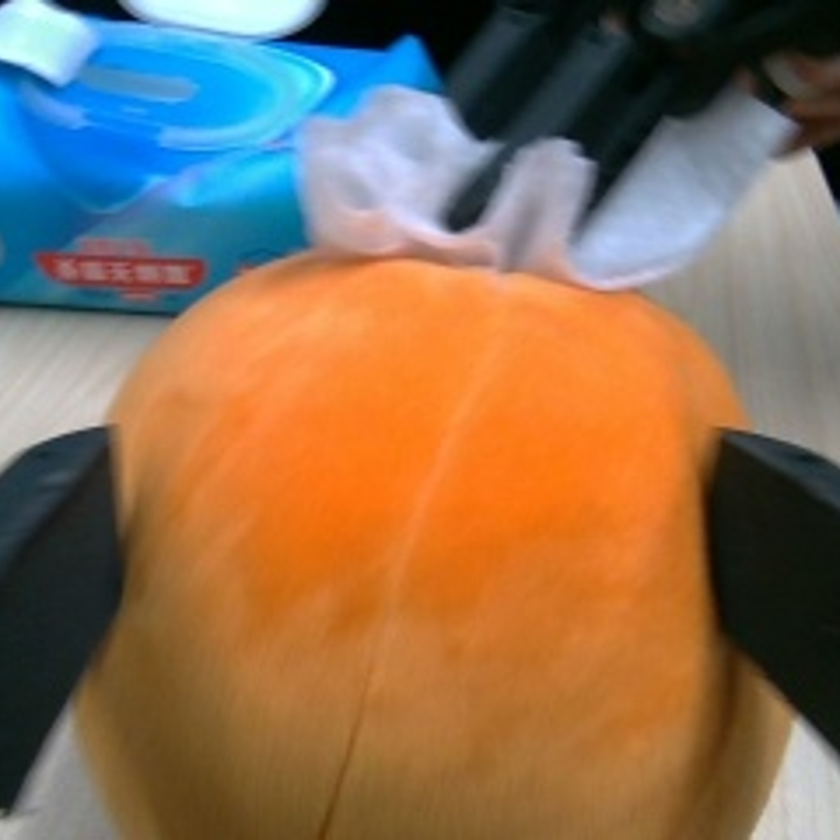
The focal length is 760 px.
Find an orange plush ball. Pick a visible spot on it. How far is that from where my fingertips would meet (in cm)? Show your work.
Where the fingertips would meet: pixel (376, 387), depth ≈ 10.8 cm
Orange plush ball: pixel (418, 656), depth ≈ 7.8 cm
Ahead = object depth - fingertip depth = 7.8 - 10.8 = -3.0 cm
Right of the fingertips ≈ 0.3 cm
Down from the fingertips ≈ 2.9 cm
Total distance = √(ahead² + right² + down²) = √((-3.0)² + 0.3² + 2.9²) = 4.2 cm
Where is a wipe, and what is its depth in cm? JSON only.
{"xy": [390, 159], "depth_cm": 12.2}
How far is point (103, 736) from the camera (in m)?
0.09
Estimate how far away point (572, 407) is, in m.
0.09
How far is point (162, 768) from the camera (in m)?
0.09
